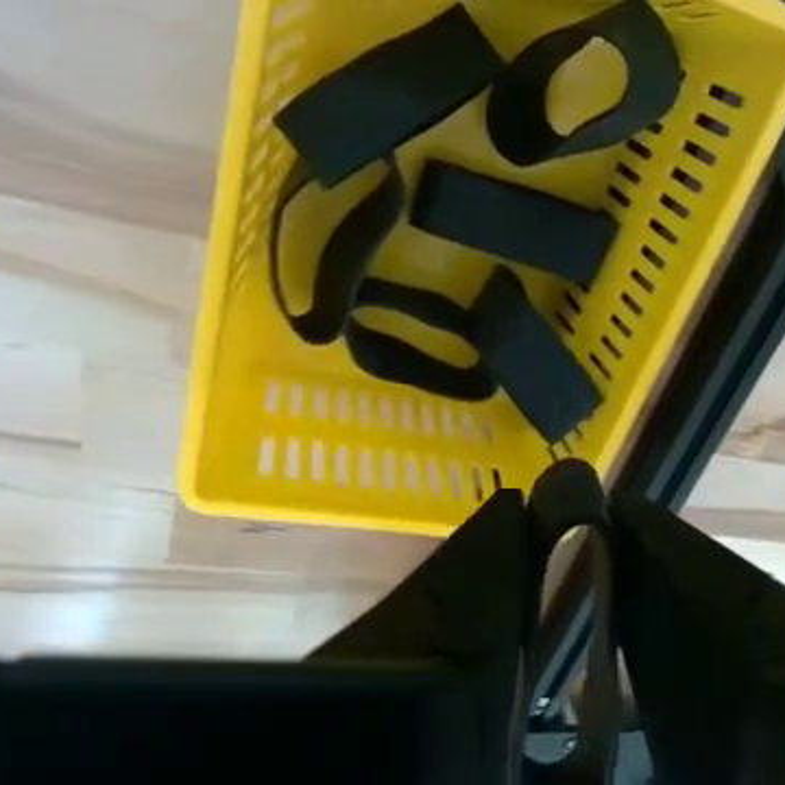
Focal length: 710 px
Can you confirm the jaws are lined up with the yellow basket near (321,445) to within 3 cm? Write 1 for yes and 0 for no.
0
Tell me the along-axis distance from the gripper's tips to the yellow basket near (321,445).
The yellow basket near (321,445) is 10 cm ahead.
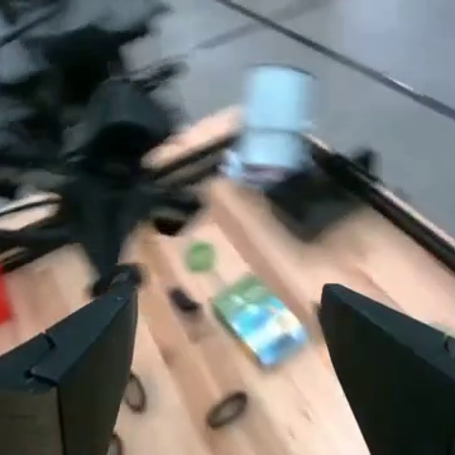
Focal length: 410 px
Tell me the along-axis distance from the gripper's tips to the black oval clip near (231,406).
The black oval clip near (231,406) is 29 cm ahead.
